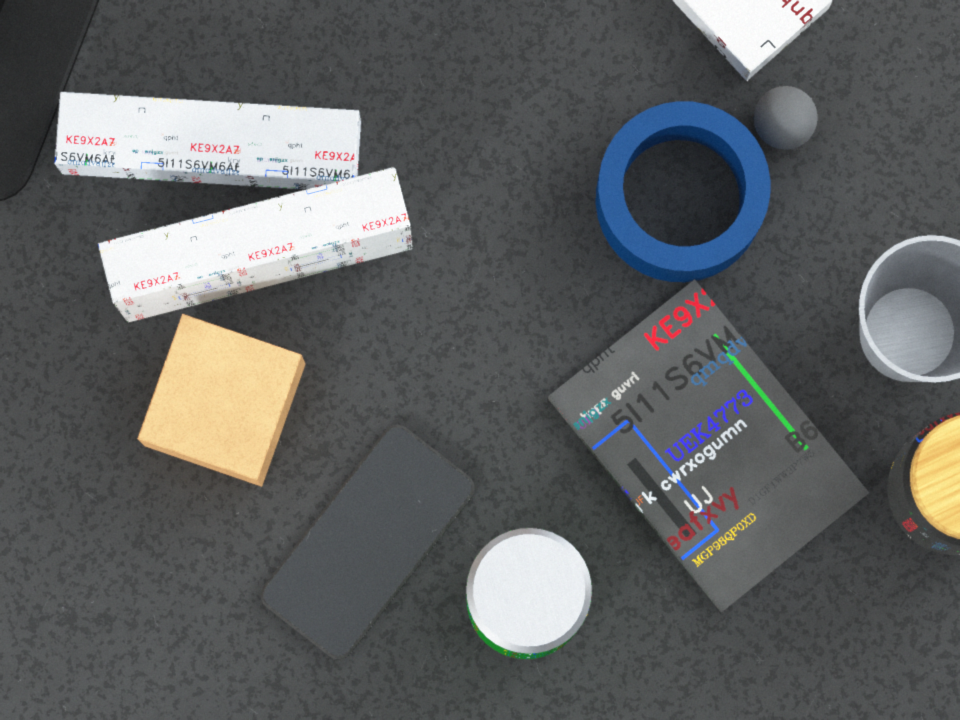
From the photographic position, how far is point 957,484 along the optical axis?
77.15 inches

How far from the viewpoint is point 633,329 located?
81.04 inches

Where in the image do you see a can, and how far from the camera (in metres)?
(528, 593), 1.941 metres

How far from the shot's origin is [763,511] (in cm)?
204.5

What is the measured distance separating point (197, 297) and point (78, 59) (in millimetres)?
178

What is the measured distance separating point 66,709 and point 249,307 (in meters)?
0.28

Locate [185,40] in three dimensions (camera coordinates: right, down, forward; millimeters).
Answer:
(-187, -203, 2093)

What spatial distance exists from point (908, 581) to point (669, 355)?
205 millimetres

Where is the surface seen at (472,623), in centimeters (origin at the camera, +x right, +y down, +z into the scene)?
(-0.5, 16.2, 202.0)

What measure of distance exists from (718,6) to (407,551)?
0.39m

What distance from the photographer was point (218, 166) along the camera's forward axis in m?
2.04

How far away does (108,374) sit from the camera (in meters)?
2.07

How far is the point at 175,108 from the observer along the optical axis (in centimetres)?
204.8

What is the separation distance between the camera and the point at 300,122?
80.62 inches

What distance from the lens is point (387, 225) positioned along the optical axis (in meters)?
1.99
